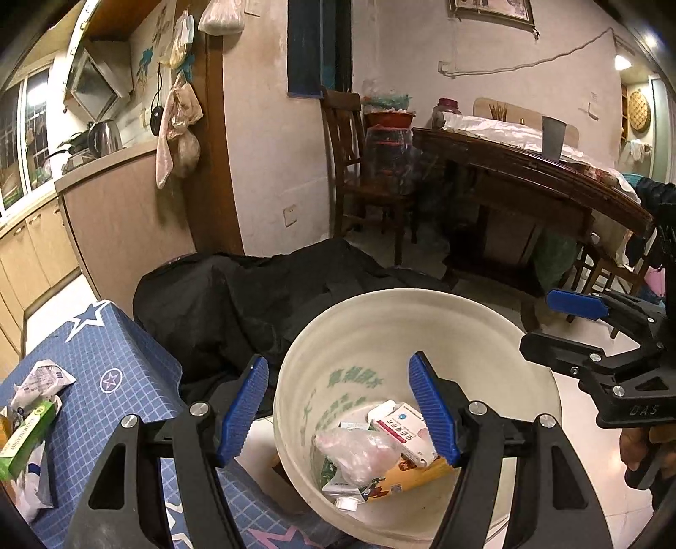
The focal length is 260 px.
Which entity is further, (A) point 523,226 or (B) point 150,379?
(A) point 523,226

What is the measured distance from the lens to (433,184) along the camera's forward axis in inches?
55.08

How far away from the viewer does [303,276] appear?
1008 millimetres

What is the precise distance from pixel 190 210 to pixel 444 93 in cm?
161.1

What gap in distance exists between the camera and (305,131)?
3.431 ft

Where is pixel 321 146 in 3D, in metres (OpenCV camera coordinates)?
(-0.082, -0.714, 1.188)

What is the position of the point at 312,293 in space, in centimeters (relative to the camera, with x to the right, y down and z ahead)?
(-8.7, 2.5, 91.8)

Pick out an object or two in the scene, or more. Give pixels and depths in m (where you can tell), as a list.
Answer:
- blue table (118, 363)
- dark wooden dining table (528, 178): 0.469 m
- green box (25, 439)
- white-and-red medicine box (404, 433): 0.307 m
- white plastic bucket (423, 321): 0.278 m
- clear plastic bag (359, 452)

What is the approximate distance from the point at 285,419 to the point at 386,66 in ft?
6.471

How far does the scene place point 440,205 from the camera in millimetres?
1437

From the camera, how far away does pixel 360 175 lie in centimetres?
147.4

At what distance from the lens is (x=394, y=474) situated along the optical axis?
0.263 meters

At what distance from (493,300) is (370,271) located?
63.6 cm

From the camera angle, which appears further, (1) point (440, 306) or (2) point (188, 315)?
(2) point (188, 315)

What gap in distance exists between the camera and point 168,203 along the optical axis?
853 mm

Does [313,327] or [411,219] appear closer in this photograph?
[313,327]

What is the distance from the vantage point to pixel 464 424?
69 mm

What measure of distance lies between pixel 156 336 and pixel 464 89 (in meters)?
1.995
